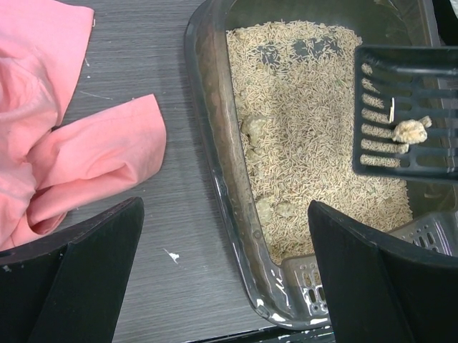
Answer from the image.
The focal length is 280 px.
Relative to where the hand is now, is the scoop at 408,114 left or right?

Right.

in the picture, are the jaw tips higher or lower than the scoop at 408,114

Lower.

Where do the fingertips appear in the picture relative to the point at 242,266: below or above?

Above.

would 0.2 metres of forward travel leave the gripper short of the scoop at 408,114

No.

